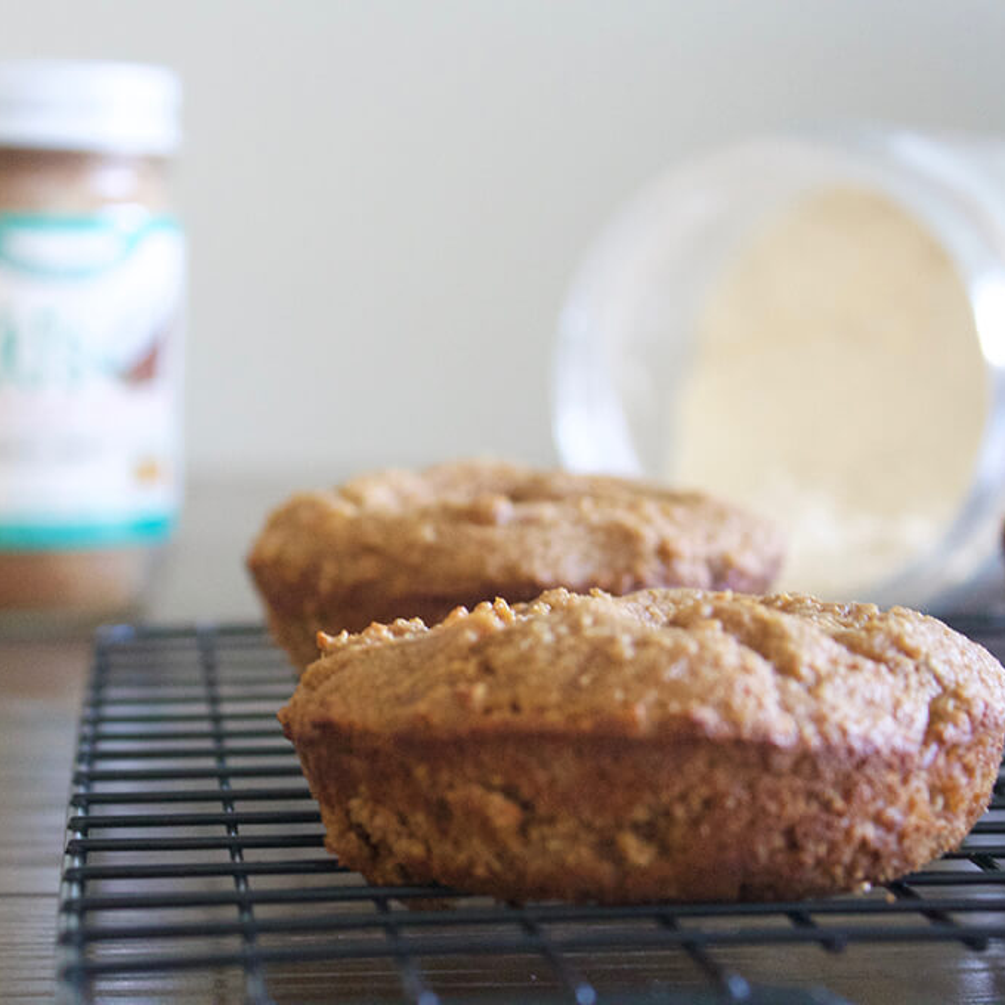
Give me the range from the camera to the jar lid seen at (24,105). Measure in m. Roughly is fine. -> 0.50 m
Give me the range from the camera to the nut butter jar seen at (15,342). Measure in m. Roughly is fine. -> 0.51 m
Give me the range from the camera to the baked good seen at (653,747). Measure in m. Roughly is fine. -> 0.31 m
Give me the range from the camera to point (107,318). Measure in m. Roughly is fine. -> 0.51 m
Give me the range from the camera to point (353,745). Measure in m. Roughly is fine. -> 0.33 m
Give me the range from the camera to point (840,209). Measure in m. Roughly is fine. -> 0.64 m
